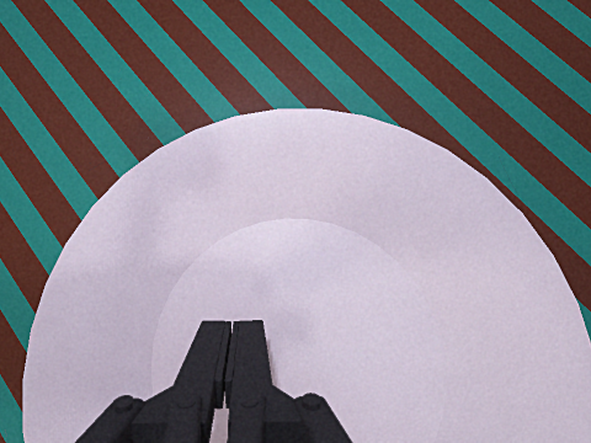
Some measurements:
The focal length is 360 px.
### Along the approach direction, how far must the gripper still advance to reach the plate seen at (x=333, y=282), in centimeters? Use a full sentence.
The fingertips would draw level with the plate seen at (x=333, y=282) after a forward move of 2.3 cm.

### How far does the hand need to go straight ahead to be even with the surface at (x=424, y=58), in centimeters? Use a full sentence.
The axial distance from the jaws to the surface at (x=424, y=58) is 6.5 cm.

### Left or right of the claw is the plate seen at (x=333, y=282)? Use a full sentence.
Relative to my fingers, the plate seen at (x=333, y=282) is on my right.

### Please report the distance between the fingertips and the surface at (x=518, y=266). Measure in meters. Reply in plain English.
Straight-line range from the fingertips to the surface at (x=518, y=266): 0.114 m.

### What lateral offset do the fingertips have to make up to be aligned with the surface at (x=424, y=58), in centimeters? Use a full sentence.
To line the gripper up with the surface at (x=424, y=58), it needs to move 9.3 cm right.

